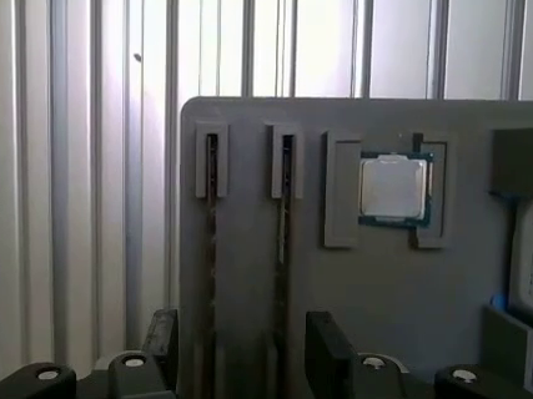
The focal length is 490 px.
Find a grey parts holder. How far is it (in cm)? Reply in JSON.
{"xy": [276, 247], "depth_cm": 25.4}
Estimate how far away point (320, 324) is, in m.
0.14
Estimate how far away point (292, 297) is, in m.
0.26
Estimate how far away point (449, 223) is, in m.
0.25
